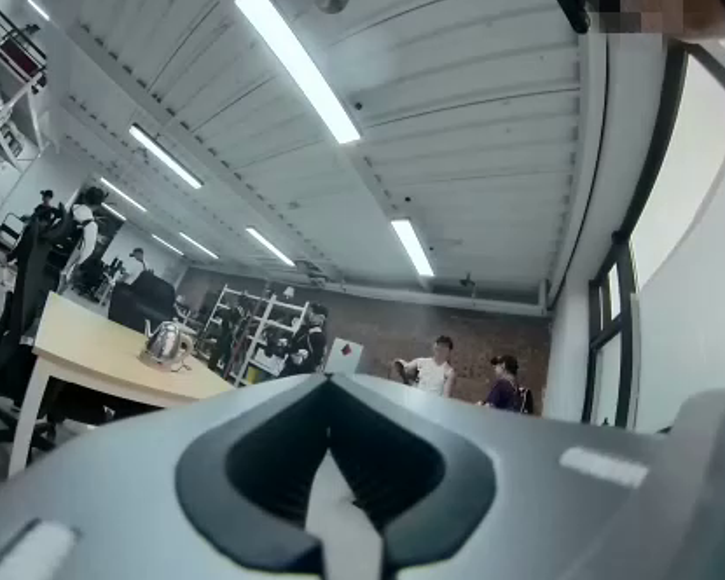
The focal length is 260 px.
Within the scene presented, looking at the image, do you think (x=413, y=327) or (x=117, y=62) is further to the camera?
(x=413, y=327)

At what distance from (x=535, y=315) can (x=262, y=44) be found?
340.6 cm

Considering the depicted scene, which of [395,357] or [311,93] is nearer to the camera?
[311,93]

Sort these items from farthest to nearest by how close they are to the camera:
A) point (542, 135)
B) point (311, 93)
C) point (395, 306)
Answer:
point (395, 306)
point (542, 135)
point (311, 93)

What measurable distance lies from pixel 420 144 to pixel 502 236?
3.867ft

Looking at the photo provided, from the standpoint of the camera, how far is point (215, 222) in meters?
3.52

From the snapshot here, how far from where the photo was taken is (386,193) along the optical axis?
2070 mm

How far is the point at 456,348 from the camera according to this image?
310.9cm

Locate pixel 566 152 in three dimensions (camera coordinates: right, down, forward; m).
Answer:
(1.251, -0.764, 1.258)

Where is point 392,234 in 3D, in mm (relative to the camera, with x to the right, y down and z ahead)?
(314, -564, 2681)

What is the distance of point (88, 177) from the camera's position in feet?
8.32

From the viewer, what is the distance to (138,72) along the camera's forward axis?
1.23 meters

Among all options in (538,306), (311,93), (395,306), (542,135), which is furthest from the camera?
(395,306)

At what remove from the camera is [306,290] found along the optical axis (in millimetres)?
4492

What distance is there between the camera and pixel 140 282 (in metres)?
1.08

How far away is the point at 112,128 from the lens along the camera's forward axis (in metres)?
1.96

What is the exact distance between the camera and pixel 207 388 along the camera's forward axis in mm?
838

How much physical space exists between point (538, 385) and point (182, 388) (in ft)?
10.43

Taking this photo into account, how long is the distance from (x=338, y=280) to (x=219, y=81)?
121.21 inches

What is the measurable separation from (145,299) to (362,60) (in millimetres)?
1723

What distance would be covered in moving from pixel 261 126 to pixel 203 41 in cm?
75.0

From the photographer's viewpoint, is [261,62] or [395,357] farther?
[395,357]

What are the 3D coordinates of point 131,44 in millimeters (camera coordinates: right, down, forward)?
(-1685, -1790, 981)
